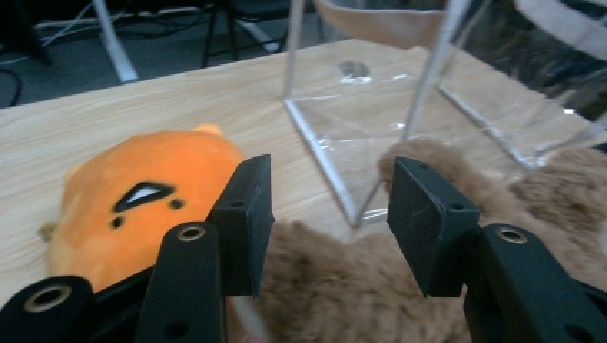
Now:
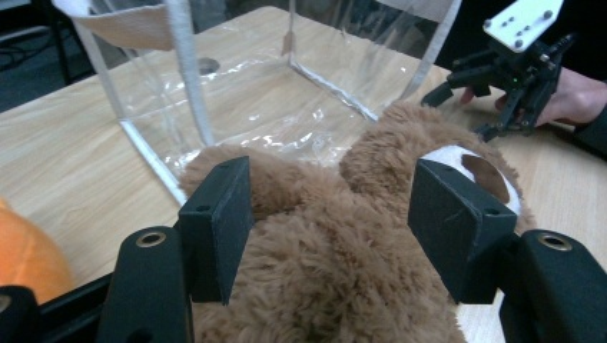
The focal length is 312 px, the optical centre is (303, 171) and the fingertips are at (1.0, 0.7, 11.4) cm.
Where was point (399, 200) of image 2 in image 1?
[585, 238]
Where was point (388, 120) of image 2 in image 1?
[568, 161]
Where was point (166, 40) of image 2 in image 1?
[414, 41]
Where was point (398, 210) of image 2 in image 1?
[583, 246]
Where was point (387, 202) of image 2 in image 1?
[570, 235]
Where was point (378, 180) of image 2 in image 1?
[563, 213]
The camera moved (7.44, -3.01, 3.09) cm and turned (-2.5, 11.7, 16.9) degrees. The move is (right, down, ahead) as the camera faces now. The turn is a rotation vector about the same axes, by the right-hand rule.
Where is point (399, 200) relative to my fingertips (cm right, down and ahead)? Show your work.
Match in image 1: (585, 238)
Lens distortion: small
Corrected for the turn = (585, 238) rotated by (2.5, -11.7, -16.9) degrees = (490, 152)
Shift in x = 490 - 399 = 91 px
Pixels from centre = 490 - 303 = 187 px
Depth = (focal length * move right - pixels from centre * move ahead) / shift = (312 * 7.44 - 187 * 3.09) / 91 = (2321.28 - 577.83) / 91 = 1743.45 / 91 = 19.2 cm
Right of the camera = (x - centre x) * depth / focal length = (399 - 303) * 19.2 / 312 = 5.9 cm
Down from the camera = (y - centre y) * depth / focal length = (200 - 171) * 19.2 / 312 = 1.8 cm
From the fingertips = (right, down, depth) - fingertips = (5.9, 1.8, 19.2) - (1.0, 0.7, 11.4) = (4.9, 1.1, 7.8) cm
Between the fingers? no
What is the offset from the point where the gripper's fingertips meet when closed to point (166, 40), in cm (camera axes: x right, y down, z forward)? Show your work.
Match in image 1: (414, 41)
Lens distortion: small
Corrected for the turn = (414, 41) rotated by (2.5, -11.7, -16.9) degrees = (306, 13)
Shift in x = 306 - 166 = 140 px
Pixels from centre = 306 - 303 = 3 px
Depth = (focal length * move right - pixels from centre * move ahead) / shift = (312 * 7.44 - 3 * 3.09) / 140 = (2321.28 - 9.27) / 140 = 2312.01 / 140 = 16.5 cm
Right of the camera = (x - centre x) * depth / focal length = (166 - 303) * 16.5 / 312 = -7.2 cm
Down from the camera = (y - centre y) * depth / focal length = (40 - 171) * 16.5 / 312 = -6.9 cm
From the fingertips = (right, down, depth) - fingertips = (-7.2, -6.9, 16.5) - (1.0, 0.7, 11.4) = (-8.2, -7.6, 5.1) cm
Between the fingers? no
